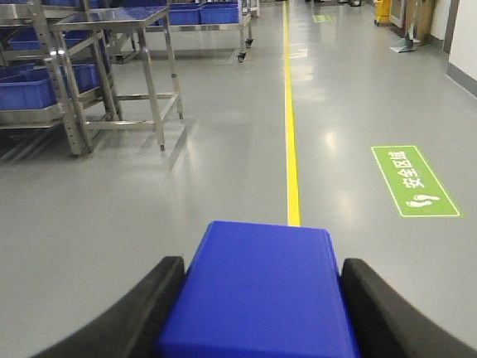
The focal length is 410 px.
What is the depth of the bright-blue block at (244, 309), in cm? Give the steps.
True span ≈ 4.1 cm
Edge pixels: (173, 309), (344, 309)
Span in the image = 344 − 173 = 171 px
Distance from the camera = focal length × true span ÷ span in the image = 410 × 4.1 ÷ 171 = 9.8 cm
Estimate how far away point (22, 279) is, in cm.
160.2
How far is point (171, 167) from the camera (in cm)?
238.6
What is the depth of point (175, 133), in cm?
284.0
